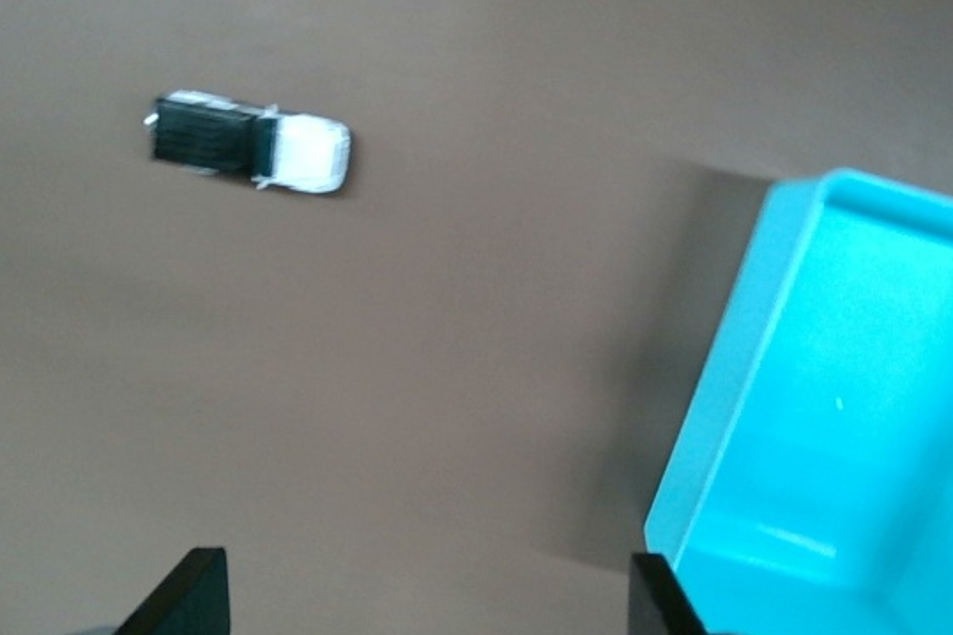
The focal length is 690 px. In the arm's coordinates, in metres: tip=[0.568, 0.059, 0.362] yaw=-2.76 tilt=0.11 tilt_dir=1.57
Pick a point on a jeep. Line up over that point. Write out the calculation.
Jeep: pixel (250, 147)
Spot straight below the gripper: (479, 293)
Error right in the image ≈ -0.149 m
Error up in the image ≈ 0.108 m
Image right, in the arm's axes = (cos(yaw), sin(yaw)) = (cos(-2.76), sin(-2.76)) = (-0.928, -0.372)
Image up, in the arm's axes = (-sin(yaw), cos(yaw)) = (0.372, -0.928)
Move = error right * image right + error up * image up = -0.149 * (-0.928, -0.372) + 0.108 * (0.372, -0.928) = (0.178, -0.045) m
Target = tip + move = (0.568, 0.059) + (0.178, -0.045) = (0.746, 0.014) m
Length of the move = sqrt(0.178^2 + (-0.045)^2) = 0.184 m
Lined up to begin with (within 0.02 m)? 0.184 >= 0.02, so no
